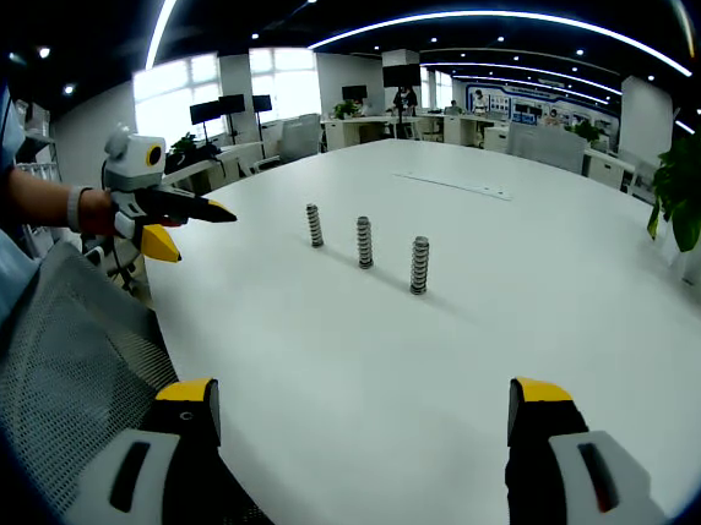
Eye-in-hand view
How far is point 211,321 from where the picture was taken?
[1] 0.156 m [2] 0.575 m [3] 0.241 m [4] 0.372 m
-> [3] 0.241 m
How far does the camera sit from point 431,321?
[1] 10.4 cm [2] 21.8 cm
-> [2] 21.8 cm
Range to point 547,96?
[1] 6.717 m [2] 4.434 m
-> [2] 4.434 m
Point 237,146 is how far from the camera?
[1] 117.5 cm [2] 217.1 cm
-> [2] 217.1 cm
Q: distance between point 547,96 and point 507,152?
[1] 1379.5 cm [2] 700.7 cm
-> [2] 700.7 cm
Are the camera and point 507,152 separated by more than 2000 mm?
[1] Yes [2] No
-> [2] No
